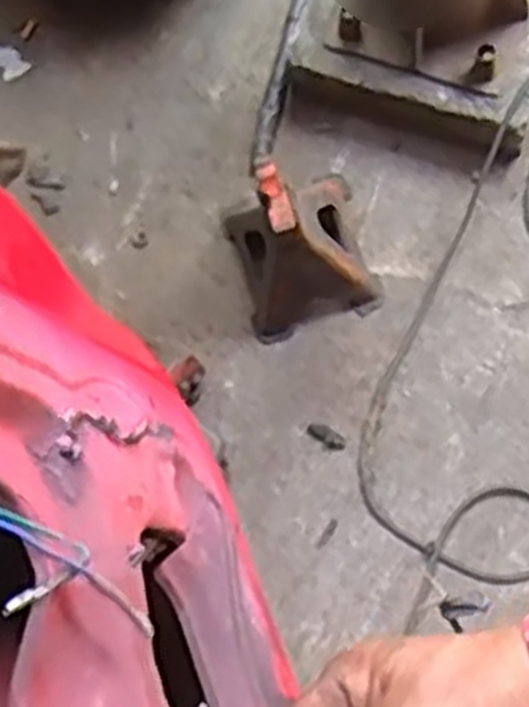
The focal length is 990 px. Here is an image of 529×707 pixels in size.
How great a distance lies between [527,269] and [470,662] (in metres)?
1.056

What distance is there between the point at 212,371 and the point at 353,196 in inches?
12.59

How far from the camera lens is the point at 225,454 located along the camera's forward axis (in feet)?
4.400

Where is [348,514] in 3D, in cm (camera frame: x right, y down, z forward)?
(11.2, 20.8, 131.9)

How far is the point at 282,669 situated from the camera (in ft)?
1.874

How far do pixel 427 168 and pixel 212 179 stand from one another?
31.9cm

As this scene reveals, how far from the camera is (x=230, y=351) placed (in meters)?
1.394

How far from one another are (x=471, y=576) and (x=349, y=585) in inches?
6.13

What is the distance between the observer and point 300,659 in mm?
1281

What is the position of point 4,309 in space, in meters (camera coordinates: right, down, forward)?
(-0.088, -0.016, 0.349)

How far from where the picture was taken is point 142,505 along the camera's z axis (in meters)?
0.428

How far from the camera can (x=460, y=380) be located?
1327 millimetres

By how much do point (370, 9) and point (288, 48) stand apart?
153 millimetres

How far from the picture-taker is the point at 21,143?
152.9cm

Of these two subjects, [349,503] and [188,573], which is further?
[349,503]

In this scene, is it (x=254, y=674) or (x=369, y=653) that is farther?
(x=254, y=674)

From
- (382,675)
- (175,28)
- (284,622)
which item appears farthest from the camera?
(175,28)

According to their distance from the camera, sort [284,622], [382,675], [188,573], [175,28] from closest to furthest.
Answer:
[382,675], [188,573], [284,622], [175,28]

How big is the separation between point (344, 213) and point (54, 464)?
1.065 metres

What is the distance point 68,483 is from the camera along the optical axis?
0.372 metres

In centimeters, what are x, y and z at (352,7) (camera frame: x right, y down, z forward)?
(12.2, -48.5, 133.8)

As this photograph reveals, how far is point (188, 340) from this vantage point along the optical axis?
55.64 inches

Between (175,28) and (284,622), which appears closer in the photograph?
(284,622)
